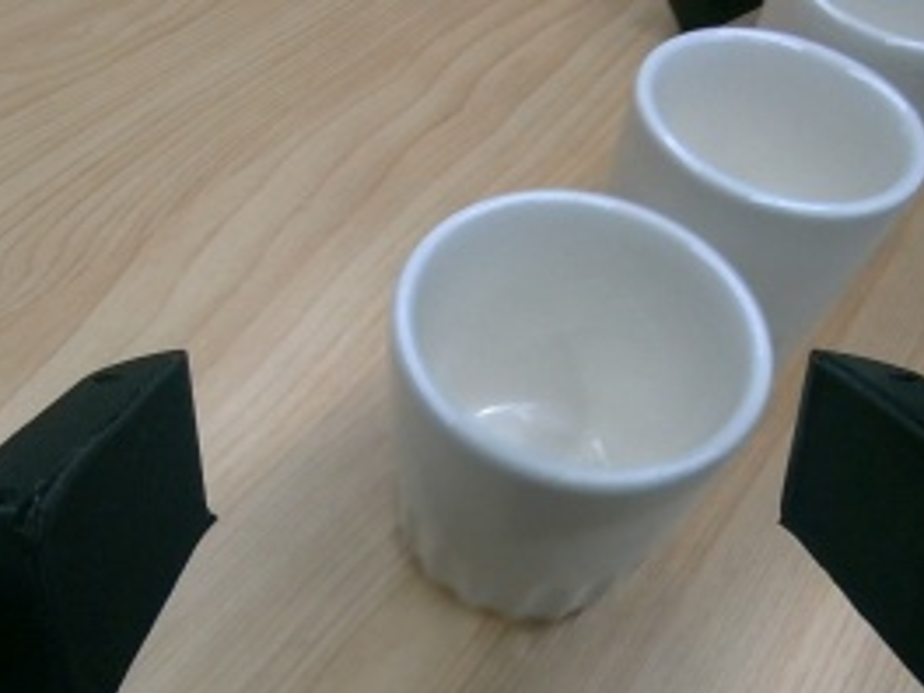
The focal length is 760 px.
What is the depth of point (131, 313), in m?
0.205
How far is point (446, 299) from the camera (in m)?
0.153
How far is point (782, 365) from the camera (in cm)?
21.0
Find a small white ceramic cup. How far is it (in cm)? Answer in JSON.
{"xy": [775, 148], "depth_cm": 18.8}
